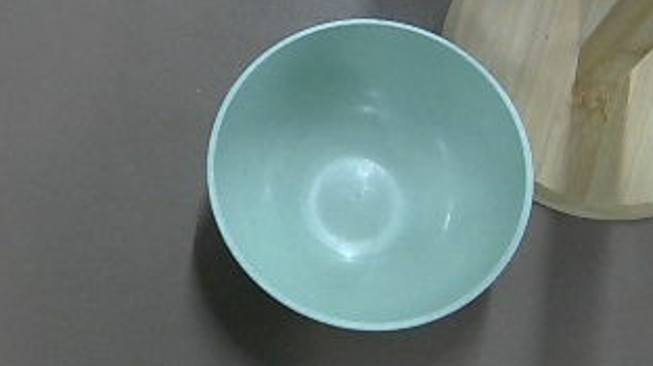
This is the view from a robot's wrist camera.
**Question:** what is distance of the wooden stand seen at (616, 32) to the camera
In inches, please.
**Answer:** About 16.2 inches

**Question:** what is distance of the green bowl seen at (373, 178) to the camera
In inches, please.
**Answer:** About 17.7 inches

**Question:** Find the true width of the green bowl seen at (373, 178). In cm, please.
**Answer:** About 13.4 centimetres

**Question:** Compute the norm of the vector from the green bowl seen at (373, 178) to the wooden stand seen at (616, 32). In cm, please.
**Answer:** About 12.2 centimetres

